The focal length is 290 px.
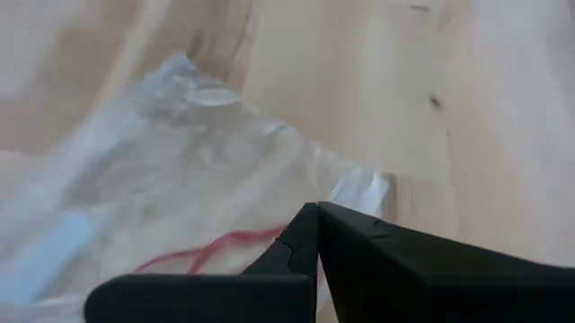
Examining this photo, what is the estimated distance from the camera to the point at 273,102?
186mm

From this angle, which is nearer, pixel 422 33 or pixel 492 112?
pixel 492 112

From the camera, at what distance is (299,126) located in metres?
0.18

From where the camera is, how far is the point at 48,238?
142 mm

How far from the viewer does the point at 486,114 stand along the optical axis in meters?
0.19

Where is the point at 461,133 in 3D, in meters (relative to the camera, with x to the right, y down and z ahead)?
(0.110, -0.020, 0.185)

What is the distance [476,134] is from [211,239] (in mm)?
174

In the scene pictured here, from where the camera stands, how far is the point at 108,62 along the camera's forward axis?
191mm

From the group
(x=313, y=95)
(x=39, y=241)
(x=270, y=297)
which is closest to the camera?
(x=270, y=297)

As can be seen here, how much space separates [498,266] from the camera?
0.165 feet

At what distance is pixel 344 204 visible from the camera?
0.16 m

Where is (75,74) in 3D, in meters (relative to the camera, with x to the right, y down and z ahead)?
(-0.137, -0.058, 0.185)

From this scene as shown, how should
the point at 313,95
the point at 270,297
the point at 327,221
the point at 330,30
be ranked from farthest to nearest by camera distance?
the point at 330,30
the point at 313,95
the point at 327,221
the point at 270,297

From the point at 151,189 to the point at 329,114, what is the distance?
0.11m

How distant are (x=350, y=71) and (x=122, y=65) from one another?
0.502 ft

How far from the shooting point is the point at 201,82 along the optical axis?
0.19 metres

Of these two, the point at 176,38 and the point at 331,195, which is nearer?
the point at 331,195

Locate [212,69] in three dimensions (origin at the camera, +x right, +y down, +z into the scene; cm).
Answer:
(-5.1, -6.3, 19.4)

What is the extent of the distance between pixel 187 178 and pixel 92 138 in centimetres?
6.2

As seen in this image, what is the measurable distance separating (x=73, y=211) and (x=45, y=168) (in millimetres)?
32

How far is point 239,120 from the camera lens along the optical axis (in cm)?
17.8

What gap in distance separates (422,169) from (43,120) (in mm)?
226

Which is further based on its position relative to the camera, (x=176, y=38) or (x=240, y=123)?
(x=176, y=38)
